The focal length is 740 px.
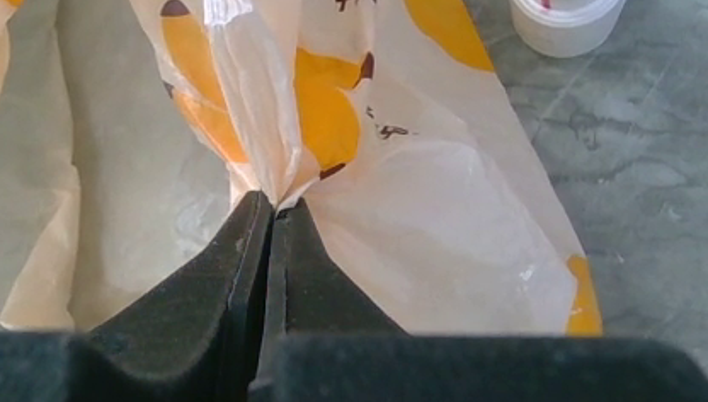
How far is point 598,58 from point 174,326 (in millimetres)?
210

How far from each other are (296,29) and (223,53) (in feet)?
0.057

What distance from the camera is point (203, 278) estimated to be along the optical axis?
9.8 cm

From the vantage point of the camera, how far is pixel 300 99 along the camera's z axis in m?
0.146

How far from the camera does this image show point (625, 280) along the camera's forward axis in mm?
248

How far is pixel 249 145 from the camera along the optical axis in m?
0.139

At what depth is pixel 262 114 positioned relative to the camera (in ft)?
0.448

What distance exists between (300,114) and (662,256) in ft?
0.497

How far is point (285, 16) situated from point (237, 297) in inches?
2.65

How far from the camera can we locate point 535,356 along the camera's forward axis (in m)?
0.034

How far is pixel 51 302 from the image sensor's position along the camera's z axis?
277 mm

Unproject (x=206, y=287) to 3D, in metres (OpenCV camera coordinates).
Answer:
(-0.019, 0.011, 0.095)

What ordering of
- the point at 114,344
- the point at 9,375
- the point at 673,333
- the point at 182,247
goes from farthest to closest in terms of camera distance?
1. the point at 182,247
2. the point at 673,333
3. the point at 114,344
4. the point at 9,375

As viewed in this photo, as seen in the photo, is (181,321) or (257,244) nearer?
(181,321)

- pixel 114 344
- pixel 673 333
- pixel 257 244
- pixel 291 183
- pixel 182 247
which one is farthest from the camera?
pixel 182 247

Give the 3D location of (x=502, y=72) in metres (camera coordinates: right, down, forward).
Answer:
(0.052, -0.046, 0.261)

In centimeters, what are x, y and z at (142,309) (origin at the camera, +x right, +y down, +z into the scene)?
(-2.5, 1.3, 8.7)

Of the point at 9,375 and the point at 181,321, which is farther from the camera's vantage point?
the point at 181,321

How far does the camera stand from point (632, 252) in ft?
0.812

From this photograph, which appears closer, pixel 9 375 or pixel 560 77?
pixel 9 375

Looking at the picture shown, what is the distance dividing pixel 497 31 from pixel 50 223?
0.182m

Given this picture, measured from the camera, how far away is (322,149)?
0.148m

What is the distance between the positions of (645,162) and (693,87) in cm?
2.9
